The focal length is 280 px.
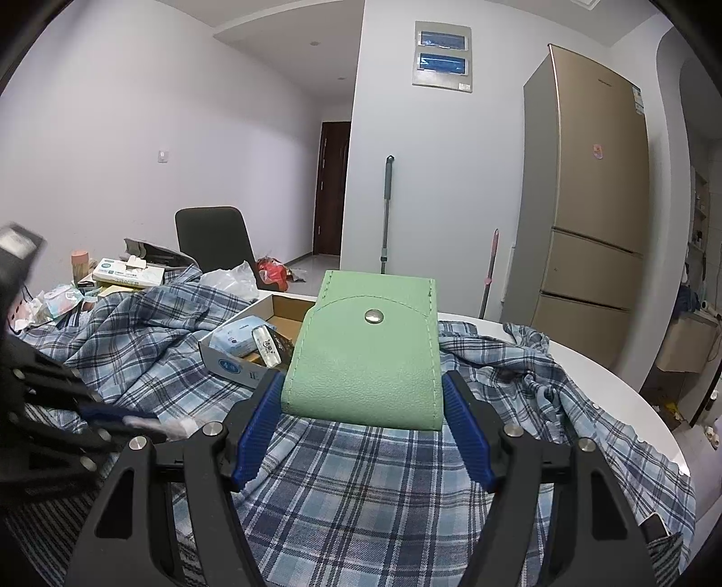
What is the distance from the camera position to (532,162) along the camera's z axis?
40.02 inches

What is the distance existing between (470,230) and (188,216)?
1.354 m

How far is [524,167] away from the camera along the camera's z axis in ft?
3.758

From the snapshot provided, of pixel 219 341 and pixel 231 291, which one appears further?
pixel 231 291

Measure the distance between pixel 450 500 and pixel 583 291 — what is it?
107.3 centimetres

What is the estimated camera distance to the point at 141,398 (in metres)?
0.214

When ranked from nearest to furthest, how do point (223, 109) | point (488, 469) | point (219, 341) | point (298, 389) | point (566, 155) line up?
point (488, 469) < point (298, 389) < point (219, 341) < point (566, 155) < point (223, 109)

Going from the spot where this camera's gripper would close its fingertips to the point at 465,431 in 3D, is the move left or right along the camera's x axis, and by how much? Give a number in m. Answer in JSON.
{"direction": "right", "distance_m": 0.036}

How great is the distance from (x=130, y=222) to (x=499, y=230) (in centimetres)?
219.9

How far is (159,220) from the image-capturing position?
4.933ft

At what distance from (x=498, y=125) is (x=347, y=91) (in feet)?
9.336

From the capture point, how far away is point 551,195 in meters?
0.831

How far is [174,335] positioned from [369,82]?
1572 millimetres

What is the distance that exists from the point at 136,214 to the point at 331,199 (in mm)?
3148

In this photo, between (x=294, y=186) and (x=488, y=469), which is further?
(x=294, y=186)

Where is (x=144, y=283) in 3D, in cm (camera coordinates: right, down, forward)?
(-44.8, -3.8, 45.0)

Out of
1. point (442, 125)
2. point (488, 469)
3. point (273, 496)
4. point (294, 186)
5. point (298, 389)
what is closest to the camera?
point (488, 469)

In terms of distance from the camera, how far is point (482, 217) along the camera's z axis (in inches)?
51.75

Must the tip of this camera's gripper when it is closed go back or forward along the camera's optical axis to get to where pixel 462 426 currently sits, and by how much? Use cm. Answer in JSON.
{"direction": "back", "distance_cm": 4.2}

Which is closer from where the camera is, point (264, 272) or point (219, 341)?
point (219, 341)

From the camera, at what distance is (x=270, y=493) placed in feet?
0.562

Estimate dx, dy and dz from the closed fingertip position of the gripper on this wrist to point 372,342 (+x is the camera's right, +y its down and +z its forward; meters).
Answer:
(0.005, -0.017, 0.003)

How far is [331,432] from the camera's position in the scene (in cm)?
24.6

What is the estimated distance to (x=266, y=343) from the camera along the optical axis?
10.83 inches

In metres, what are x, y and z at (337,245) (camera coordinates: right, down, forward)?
(-0.349, -0.881, 4.310)

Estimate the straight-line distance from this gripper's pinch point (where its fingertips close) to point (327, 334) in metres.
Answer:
0.027

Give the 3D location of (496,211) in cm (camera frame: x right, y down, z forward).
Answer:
(72.3, -47.8, 128.1)
